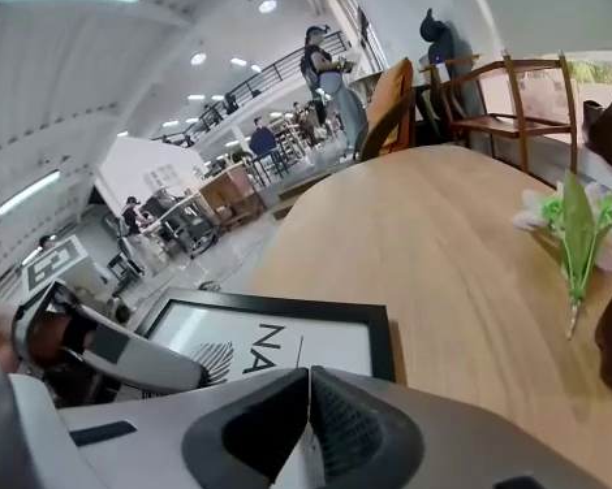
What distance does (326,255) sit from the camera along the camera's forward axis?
0.269m

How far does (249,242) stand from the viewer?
2098 mm

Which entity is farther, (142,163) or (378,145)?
(142,163)

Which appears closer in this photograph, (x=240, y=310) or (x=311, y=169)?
(x=240, y=310)

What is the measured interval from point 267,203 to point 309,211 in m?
2.618

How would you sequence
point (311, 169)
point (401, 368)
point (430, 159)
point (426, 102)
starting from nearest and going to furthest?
point (401, 368), point (430, 159), point (426, 102), point (311, 169)

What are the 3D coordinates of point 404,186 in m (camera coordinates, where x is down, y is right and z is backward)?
(-0.116, 0.189, -0.358)

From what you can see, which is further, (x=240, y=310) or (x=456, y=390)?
(x=240, y=310)

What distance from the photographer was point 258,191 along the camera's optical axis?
2898 mm

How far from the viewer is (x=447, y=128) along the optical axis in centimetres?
94.1

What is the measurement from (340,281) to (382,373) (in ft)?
0.380

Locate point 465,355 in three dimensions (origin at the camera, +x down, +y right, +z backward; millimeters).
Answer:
(69, 104, -94)

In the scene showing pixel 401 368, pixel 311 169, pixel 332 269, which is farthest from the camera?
pixel 311 169

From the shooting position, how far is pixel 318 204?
0.483m

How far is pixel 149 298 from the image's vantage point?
2.389 meters

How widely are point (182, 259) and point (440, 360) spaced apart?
152.23 inches

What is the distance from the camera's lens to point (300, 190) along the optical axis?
2.365 m

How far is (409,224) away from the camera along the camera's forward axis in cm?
24.6

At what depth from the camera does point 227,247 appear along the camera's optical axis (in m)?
2.361

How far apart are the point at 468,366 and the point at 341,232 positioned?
24.3 cm

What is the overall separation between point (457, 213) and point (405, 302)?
0.157 metres

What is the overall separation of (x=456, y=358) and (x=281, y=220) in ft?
7.014

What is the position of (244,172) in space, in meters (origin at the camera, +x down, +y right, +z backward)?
(-1.025, -0.861, -2.675)
